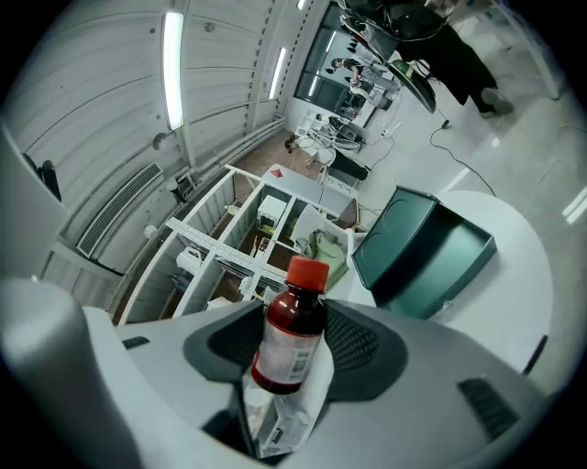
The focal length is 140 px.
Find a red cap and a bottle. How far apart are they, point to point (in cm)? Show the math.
Red cap: at (308, 274), depth ≈ 9.4 cm
Bottle: at (296, 315), depth ≈ 8.7 cm
Offset in the image plane ≈ 3.0 cm
Depth offset = 9.4 − 8.7 = 0.7 cm
Distance = √(offset in the image plane² + depth offset²) = √(3.0² + 0.7²) = 3.1 cm
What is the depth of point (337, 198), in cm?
195.5
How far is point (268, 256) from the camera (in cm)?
118.7
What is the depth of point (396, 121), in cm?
160.9
